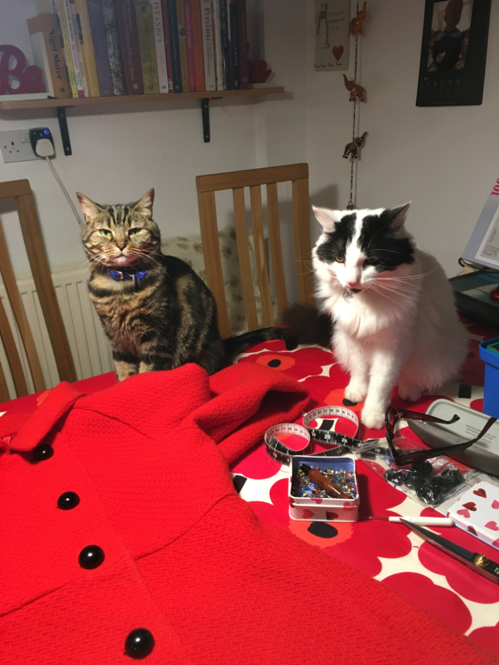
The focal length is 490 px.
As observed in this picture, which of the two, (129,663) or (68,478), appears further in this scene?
(68,478)

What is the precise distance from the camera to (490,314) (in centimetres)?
140

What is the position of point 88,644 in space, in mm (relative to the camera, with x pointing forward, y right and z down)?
(549, -182, 353)

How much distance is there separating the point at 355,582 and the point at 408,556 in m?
0.13

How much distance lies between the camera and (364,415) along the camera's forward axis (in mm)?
997

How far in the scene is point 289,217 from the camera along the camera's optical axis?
2.37m

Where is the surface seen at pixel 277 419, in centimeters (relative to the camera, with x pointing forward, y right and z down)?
(96, 6, 17)

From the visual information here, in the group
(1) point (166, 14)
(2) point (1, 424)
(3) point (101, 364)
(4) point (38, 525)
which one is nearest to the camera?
(4) point (38, 525)

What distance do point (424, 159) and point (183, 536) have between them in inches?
61.5

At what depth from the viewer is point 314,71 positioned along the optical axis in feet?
6.93

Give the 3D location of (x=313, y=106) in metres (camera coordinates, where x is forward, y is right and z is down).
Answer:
(2.18, 0.29, -1.01)

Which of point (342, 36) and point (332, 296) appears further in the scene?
point (342, 36)

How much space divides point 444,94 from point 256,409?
129cm

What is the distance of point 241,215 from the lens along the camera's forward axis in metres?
1.59

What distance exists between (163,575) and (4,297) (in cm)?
154

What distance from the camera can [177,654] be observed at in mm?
532

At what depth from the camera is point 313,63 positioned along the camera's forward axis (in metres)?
2.10

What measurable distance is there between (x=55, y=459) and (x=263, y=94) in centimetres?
179

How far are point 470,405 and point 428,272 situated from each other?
1.02 ft

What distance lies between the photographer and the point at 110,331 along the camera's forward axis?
4.25 ft

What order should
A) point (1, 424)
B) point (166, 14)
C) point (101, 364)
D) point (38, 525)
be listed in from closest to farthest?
point (38, 525) → point (1, 424) → point (166, 14) → point (101, 364)

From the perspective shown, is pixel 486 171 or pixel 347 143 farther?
pixel 347 143

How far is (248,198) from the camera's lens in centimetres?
229
